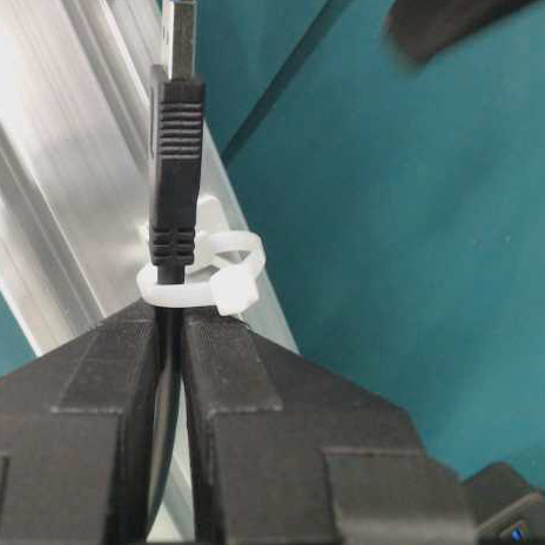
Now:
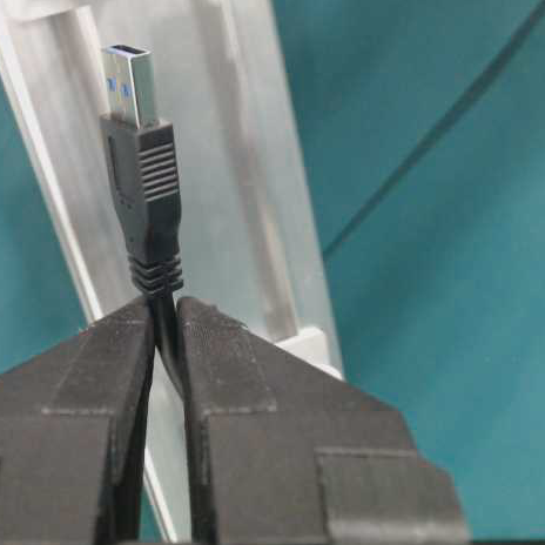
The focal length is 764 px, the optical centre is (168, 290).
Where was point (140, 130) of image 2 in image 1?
moved
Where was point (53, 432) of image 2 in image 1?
on the gripper
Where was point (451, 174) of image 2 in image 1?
[349, 47]
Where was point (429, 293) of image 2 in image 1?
[353, 186]
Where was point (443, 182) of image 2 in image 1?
[341, 58]
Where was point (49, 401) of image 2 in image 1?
on the gripper
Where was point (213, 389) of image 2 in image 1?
on the gripper
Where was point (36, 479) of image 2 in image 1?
on the gripper
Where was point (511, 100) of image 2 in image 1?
out of view
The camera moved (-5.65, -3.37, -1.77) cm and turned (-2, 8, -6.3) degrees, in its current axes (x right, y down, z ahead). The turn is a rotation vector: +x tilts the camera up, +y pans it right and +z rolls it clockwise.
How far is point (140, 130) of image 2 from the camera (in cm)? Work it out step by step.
In image 1: it moved, so can't triangulate
Depth by eye ~ 12.2 cm
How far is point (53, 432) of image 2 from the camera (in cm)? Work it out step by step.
In image 1: it moves with the camera, so can't triangulate
Depth by eye ~ 8.9 cm
